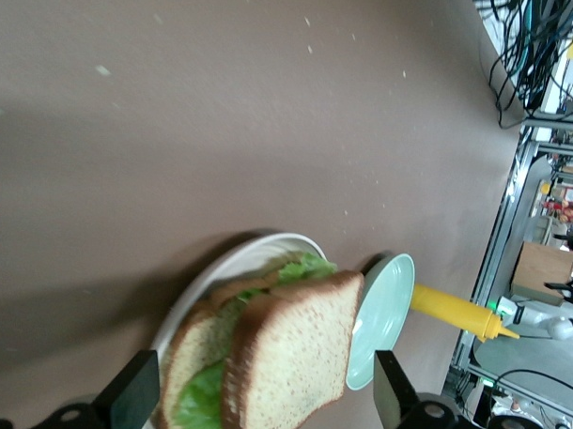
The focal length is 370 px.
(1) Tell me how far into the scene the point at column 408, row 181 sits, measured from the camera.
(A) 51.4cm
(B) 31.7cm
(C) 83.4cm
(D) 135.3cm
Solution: (A)
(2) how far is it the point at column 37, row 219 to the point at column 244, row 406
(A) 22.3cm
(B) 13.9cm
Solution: (B)
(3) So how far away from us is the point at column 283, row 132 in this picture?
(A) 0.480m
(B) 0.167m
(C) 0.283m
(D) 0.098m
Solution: (C)
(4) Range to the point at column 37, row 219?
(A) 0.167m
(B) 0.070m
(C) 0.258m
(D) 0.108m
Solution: (A)
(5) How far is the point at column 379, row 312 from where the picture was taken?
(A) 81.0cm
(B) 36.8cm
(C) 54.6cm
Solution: (C)
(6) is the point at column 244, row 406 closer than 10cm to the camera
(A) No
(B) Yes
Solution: (A)
